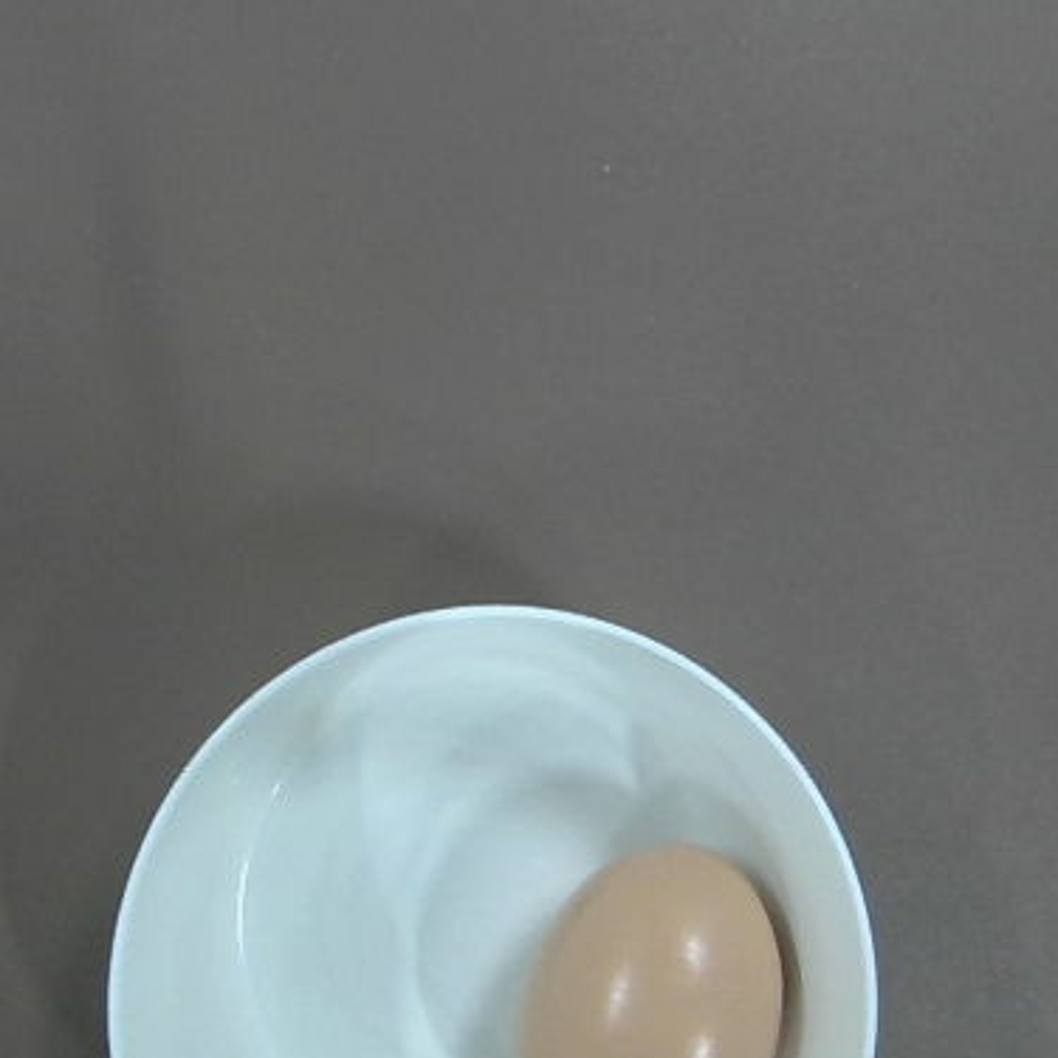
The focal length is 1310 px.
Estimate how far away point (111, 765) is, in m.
0.246
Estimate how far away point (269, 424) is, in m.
0.253
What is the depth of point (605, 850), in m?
0.248
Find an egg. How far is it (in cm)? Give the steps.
Location: (653, 1000)
Edges: (534, 971), (780, 971)
Apparent size = 780 - 534 = 246 px
Real size: about 4.2 cm
Depth = focal length * real size / apparent size = 1310 * 4.2 / 246 = 22.4 cm
